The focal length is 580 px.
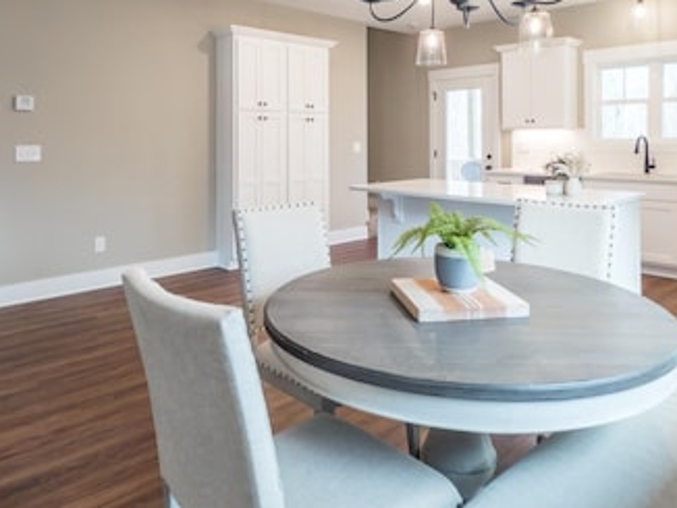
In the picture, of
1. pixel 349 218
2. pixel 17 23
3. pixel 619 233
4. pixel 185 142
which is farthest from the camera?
pixel 349 218

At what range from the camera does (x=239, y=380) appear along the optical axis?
104 cm

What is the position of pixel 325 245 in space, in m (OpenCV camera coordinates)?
(-0.06, -0.05, 2.66)

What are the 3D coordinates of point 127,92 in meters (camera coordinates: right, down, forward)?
(-1.80, -1.41, 4.87)

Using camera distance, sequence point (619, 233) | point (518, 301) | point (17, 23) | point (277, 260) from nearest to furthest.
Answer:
point (518, 301) → point (277, 260) → point (619, 233) → point (17, 23)

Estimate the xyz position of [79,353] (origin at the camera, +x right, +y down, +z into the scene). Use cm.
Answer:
(-149, 54, 356)

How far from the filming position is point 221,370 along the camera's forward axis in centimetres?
104

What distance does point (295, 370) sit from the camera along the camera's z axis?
1434 millimetres

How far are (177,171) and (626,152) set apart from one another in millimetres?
4369

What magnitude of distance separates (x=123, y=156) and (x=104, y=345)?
76.1 inches

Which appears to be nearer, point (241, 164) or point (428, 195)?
point (428, 195)

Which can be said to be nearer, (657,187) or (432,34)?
(432,34)

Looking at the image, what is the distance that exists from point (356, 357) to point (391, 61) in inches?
289

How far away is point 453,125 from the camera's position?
736 centimetres

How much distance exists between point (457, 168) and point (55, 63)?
15.7 ft

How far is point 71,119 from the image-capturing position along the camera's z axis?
4.61 m

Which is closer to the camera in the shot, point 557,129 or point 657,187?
point 657,187

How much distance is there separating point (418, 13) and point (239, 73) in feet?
7.56

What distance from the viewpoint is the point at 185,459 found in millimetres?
1262

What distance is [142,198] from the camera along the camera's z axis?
514cm

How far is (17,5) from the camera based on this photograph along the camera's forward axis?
13.8ft

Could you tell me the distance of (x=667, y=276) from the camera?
5076mm

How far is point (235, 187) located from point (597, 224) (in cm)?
367
